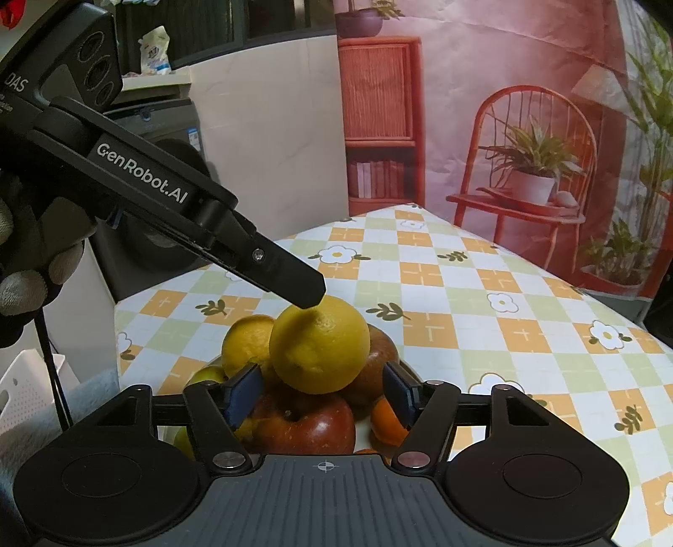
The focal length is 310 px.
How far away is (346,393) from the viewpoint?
0.205m

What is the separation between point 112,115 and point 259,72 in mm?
550

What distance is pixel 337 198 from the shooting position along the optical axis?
1154mm

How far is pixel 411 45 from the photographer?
1.842ft

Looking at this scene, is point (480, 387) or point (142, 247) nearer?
point (480, 387)

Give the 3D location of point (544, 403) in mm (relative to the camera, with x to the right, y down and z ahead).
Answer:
(195, 96, 213)

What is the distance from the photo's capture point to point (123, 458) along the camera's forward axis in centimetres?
5.0

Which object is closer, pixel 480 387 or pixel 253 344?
pixel 253 344

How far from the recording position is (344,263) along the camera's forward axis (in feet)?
1.411

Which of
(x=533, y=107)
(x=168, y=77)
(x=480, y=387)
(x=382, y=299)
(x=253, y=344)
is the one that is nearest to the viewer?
(x=253, y=344)

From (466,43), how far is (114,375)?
93.7 cm

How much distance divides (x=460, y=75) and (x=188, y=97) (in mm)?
1025

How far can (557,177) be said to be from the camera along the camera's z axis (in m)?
0.639

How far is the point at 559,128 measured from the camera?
0.563 m

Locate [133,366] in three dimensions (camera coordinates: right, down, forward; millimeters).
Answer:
(-201, 76, 286)

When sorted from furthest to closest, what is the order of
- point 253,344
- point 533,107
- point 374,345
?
point 533,107 > point 374,345 > point 253,344

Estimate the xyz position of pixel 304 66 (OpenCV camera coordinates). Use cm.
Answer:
(-6.4, -80.0, 89.1)

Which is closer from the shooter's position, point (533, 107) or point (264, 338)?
point (264, 338)

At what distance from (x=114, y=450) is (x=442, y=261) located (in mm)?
438

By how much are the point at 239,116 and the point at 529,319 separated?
1167mm

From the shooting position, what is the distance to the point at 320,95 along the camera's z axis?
942 mm

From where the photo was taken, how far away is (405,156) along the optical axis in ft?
2.411

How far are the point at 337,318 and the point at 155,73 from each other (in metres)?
1.311
